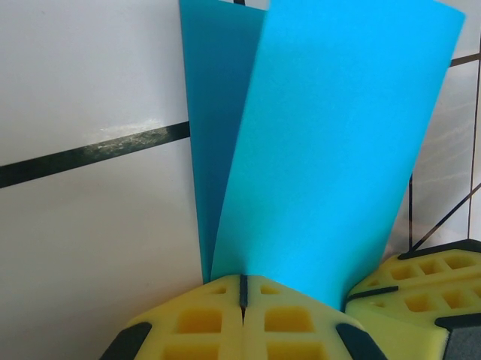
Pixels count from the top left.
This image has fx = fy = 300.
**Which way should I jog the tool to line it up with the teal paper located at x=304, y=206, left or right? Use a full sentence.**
The teal paper located at x=304, y=206 lies to the gripper's right.

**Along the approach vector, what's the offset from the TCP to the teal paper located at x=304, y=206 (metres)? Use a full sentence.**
Only counting the approach direction, the teal paper located at x=304, y=206 is forward of the fingertip plane by 0.020 m.

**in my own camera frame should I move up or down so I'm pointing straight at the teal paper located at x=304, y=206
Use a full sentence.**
For pointing at the teal paper located at x=304, y=206, the required shift in the wrist image is up.

